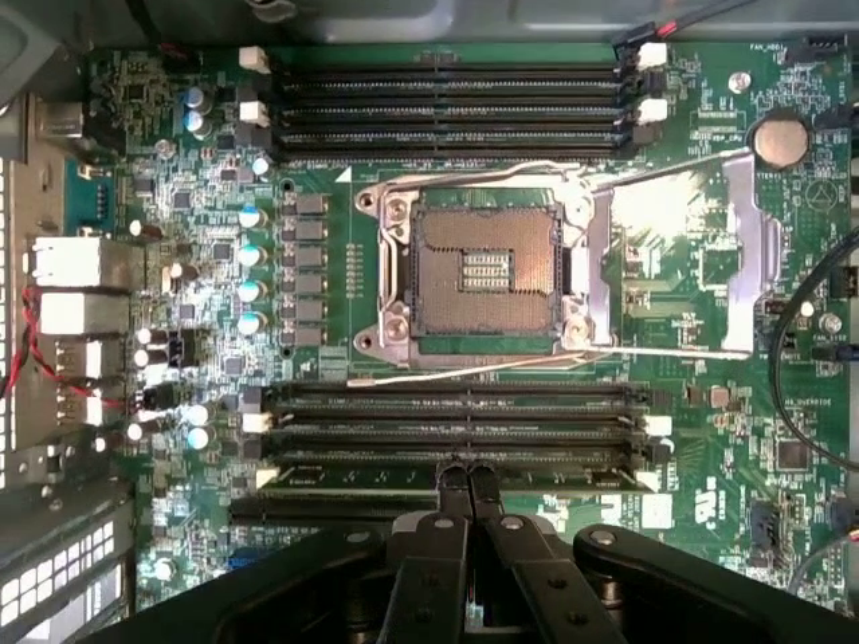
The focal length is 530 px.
How far back from the lens is the motherboard in inches?

About 8.1 inches

Measure the width of the processor socket from the image. (Unit: inches)

About 2.3 inches

Looking at this photo, what's the depth of the coin battery in inches?

About 7.9 inches

Distance of the processor socket from the lens in inches?

About 8.2 inches

